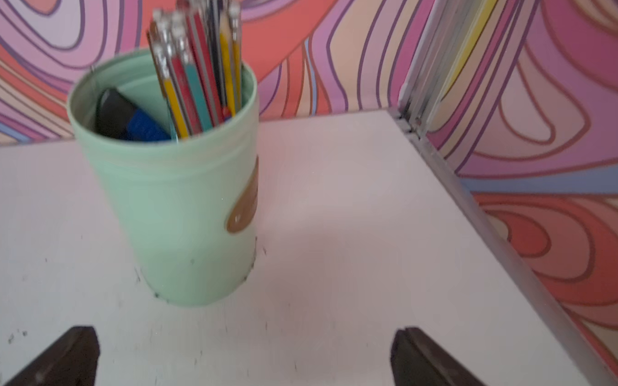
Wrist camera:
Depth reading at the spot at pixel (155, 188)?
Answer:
~156 millimeters
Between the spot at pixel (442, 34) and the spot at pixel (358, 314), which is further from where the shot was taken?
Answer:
The spot at pixel (442, 34)
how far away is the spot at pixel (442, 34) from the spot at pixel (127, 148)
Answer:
~395 millimeters
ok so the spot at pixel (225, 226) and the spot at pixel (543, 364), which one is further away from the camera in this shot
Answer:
The spot at pixel (543, 364)
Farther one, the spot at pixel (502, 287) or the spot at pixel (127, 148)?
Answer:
The spot at pixel (502, 287)
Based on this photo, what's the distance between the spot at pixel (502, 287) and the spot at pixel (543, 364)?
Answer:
~57 millimeters
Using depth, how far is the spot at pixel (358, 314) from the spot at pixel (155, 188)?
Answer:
~189 millimeters
